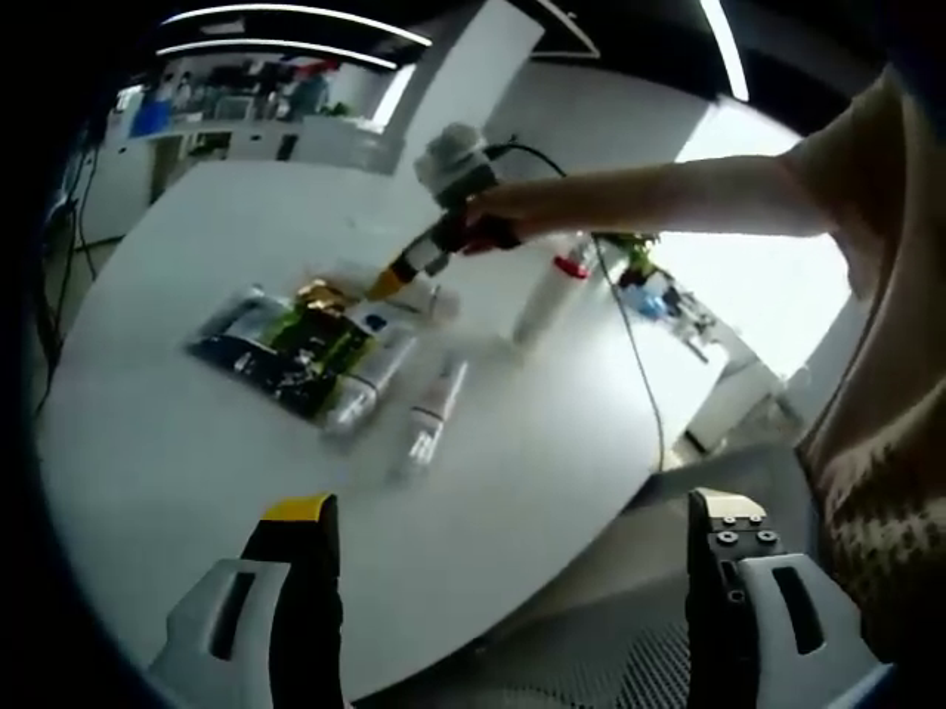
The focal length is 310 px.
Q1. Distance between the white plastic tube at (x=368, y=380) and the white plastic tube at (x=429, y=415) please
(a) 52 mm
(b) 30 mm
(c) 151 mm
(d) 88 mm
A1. (a)

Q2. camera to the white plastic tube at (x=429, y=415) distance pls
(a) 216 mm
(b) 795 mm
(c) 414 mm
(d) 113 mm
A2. (a)

